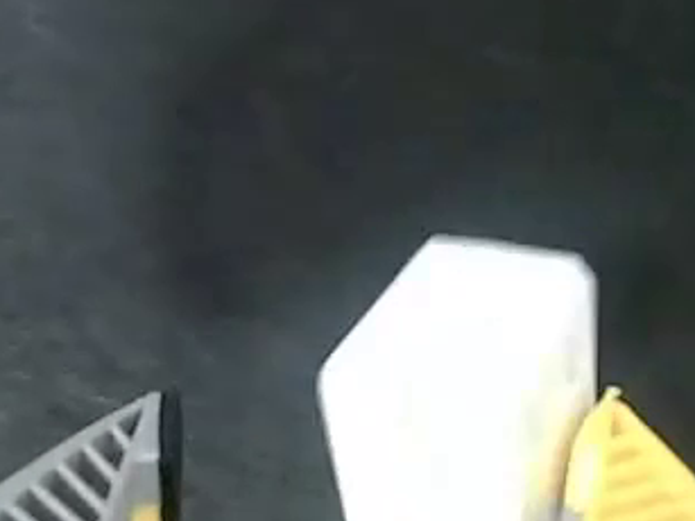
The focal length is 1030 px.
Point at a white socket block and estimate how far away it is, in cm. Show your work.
Pixel: (458, 393)
Edge pixels: (333, 455), (560, 489)
Size in pixels = sqrt((560 - 333)^2 + (489 - 455)^2) = 230 px
Physical size ≈ 2.5 cm
Distance = focal length * physical size / size in pixels = 1030 * 2.5 / 230 = 11.2 cm
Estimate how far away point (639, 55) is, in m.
0.126
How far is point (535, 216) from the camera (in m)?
0.132
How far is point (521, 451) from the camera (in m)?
0.107
